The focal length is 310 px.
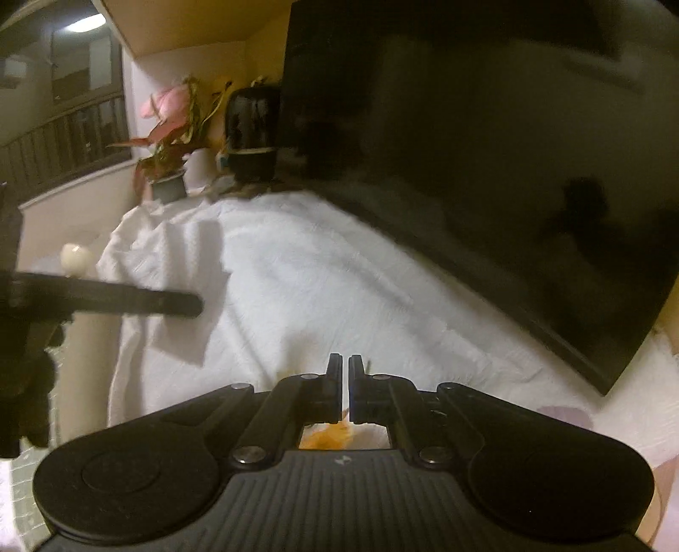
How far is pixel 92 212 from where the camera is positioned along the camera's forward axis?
1.240 m

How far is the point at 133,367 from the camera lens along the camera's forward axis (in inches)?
12.67

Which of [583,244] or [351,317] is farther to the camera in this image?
[351,317]

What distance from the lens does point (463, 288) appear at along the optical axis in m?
0.392

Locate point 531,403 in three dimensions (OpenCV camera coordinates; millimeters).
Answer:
(200, 130, 289)

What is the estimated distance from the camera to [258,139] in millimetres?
674

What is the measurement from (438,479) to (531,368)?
1.056ft

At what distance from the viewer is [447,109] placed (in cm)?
28.2

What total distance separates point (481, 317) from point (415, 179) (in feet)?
0.598

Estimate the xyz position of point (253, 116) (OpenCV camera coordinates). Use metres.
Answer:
(-0.220, -0.393, 0.646)

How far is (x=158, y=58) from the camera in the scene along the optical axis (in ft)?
2.701

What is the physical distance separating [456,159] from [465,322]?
0.186 metres

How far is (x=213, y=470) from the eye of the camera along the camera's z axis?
0.159 ft

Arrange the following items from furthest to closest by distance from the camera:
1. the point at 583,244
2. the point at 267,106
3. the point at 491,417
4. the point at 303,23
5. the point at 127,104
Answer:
the point at 127,104, the point at 267,106, the point at 303,23, the point at 583,244, the point at 491,417

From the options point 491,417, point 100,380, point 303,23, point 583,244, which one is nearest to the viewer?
point 491,417

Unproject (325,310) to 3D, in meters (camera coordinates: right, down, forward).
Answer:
(-0.026, 0.030, 0.374)

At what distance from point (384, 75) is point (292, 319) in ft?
1.071

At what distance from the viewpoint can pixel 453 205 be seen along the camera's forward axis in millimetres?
321

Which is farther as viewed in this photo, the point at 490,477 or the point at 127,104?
the point at 127,104

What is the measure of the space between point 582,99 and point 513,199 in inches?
4.59

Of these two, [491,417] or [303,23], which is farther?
[303,23]

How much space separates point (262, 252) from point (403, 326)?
251 millimetres

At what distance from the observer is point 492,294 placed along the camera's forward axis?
0.310 metres
